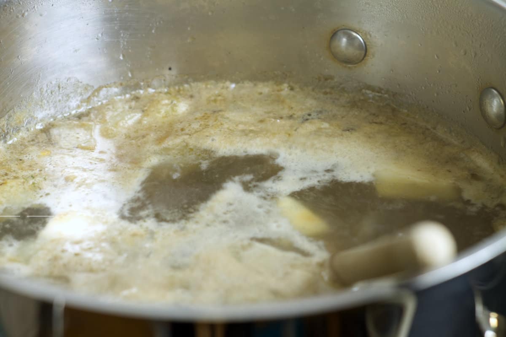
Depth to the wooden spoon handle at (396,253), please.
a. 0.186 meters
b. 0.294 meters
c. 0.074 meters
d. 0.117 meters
b.
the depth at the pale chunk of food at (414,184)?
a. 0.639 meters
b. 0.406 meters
b.
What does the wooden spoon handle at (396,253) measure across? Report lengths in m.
0.013 meters
